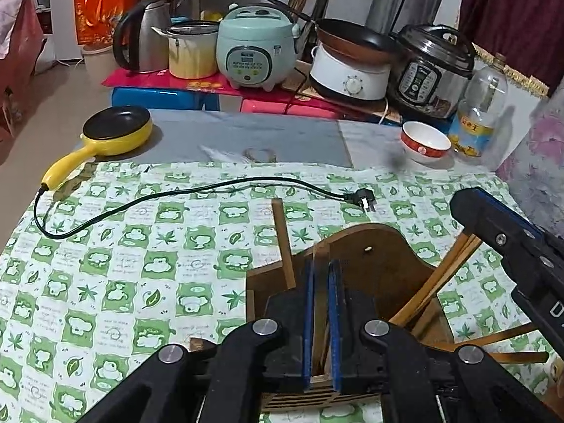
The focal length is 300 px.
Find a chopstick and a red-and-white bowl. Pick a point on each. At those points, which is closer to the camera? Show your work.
Chopstick: pixel (466, 244), depth ≈ 18.7 cm
Red-and-white bowl: pixel (424, 144), depth ≈ 61.6 cm
Comparison: 18.7 < 61.6
Closer: chopstick
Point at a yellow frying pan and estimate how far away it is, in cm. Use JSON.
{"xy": [112, 131], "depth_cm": 46.7}
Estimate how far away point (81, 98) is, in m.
1.331
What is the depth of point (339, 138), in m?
0.673
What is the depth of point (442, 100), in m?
0.801
